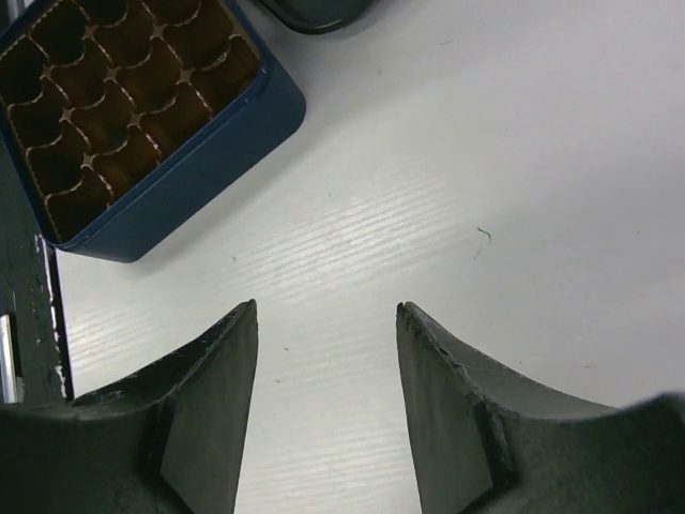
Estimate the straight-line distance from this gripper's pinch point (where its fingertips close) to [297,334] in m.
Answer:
0.142

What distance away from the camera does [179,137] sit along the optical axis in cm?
30.3

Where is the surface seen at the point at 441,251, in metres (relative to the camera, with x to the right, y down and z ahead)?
(0.057, -0.003, 0.268)

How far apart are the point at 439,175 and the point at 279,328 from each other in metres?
0.135

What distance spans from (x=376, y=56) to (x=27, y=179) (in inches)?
9.71

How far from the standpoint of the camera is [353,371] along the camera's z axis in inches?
10.73

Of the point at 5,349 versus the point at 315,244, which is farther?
the point at 5,349

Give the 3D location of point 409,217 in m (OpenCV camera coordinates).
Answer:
(0.040, -0.023, 0.277)

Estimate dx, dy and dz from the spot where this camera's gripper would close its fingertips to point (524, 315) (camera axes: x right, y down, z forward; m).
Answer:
(0.103, 0.014, 0.101)

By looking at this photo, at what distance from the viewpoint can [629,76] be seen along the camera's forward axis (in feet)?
0.830

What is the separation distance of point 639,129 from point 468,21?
117mm

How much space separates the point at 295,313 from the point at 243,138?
112mm

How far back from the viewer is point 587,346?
239mm

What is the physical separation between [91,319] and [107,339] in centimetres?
2.2

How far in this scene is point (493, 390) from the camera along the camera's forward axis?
0.257ft

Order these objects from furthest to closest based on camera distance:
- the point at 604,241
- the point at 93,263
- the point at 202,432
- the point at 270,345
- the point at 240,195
1. the point at 93,263
2. the point at 240,195
3. the point at 270,345
4. the point at 604,241
5. the point at 202,432

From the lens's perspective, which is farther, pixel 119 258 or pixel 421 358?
pixel 119 258

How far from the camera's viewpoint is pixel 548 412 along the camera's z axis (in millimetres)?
63

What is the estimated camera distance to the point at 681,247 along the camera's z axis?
233 millimetres

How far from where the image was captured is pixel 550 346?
0.801 ft

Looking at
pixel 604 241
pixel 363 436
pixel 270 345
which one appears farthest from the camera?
pixel 270 345

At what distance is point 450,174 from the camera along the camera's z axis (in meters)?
0.274

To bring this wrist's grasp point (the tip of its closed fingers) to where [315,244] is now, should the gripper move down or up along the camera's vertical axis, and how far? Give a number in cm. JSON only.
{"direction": "up", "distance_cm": 2.5}

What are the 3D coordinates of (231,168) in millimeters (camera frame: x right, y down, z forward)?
(-73, -58, 301)

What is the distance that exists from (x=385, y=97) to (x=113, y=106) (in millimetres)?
184

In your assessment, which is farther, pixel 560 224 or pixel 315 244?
pixel 315 244

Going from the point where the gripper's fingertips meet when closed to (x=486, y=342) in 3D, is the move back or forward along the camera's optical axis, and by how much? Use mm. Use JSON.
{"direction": "forward", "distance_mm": 104}
